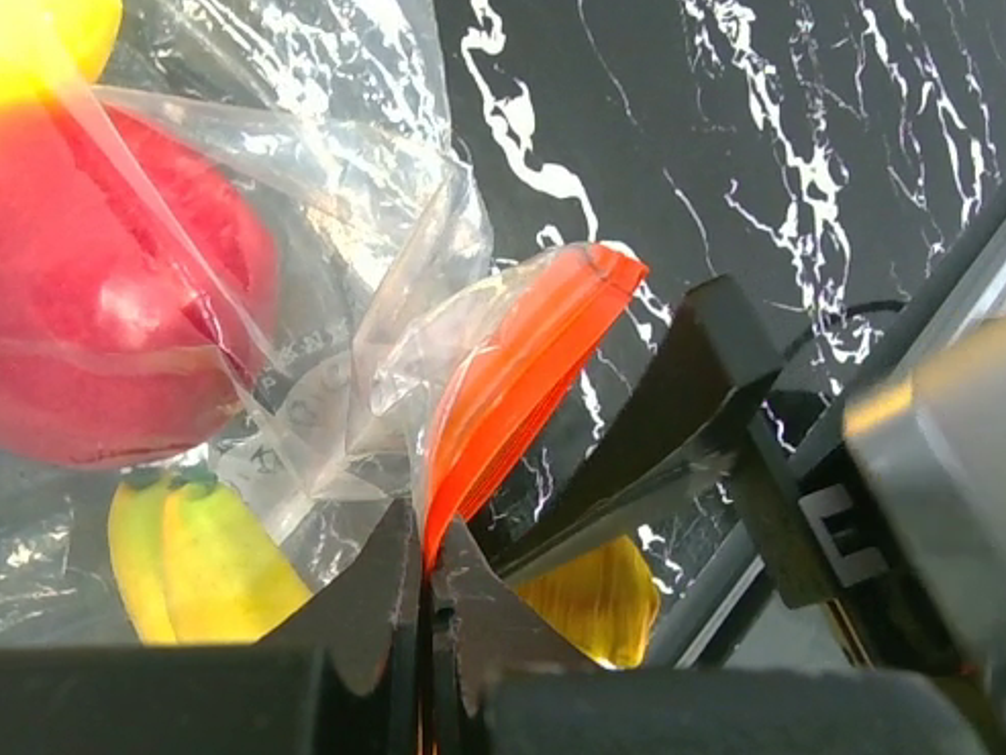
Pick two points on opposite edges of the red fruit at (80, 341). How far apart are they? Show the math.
Real span ≈ 6.9 cm
Edges: (74, 463), (91, 135)
Span in the image = √((91 - 74)² + (463 - 135)²) = 328 px
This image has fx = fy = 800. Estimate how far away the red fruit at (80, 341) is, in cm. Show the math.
Depth = focal length · real span / span in the image = 800 · 6.9 / 328 = 16.8 cm
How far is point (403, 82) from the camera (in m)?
0.260
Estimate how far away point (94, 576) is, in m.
0.211
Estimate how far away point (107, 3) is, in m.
0.179
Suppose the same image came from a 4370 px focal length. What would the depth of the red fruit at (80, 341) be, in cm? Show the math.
Depth = focal length · real span / span in the image = 4370 · 6.9 / 328 = 91.9 cm
